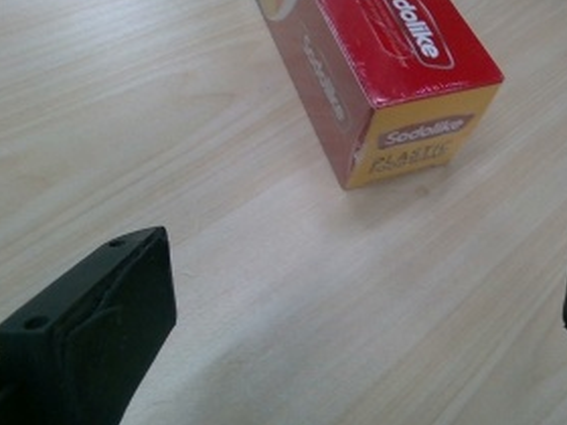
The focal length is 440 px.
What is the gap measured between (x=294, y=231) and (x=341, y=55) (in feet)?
0.22

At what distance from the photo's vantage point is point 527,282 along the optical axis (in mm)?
166

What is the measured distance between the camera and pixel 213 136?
7.38 inches

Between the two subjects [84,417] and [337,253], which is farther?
[337,253]

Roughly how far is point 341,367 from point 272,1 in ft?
0.53

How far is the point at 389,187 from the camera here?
7.16 inches

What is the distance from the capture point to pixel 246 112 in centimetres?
19.4

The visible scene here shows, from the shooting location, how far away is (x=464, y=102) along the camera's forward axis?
14.9cm

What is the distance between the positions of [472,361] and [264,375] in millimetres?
74

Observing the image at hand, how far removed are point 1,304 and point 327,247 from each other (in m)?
0.11

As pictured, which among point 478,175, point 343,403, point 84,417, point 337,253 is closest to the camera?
point 84,417

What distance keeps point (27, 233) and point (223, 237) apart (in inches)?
2.67

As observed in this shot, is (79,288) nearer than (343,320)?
Yes

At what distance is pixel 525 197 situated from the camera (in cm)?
18.4

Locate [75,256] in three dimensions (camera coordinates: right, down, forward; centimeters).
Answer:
(-7.2, 1.5, 16.0)

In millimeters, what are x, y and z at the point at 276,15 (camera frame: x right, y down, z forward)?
(-3, -90, 203)

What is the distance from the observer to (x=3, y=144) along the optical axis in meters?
0.18

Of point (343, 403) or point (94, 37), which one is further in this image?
point (94, 37)

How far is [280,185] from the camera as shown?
17.9cm

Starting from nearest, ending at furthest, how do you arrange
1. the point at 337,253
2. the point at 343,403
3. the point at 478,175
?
1. the point at 343,403
2. the point at 337,253
3. the point at 478,175

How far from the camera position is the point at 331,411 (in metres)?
0.14

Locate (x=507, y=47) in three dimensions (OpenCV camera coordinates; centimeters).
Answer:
(12.1, -9.0, 22.7)
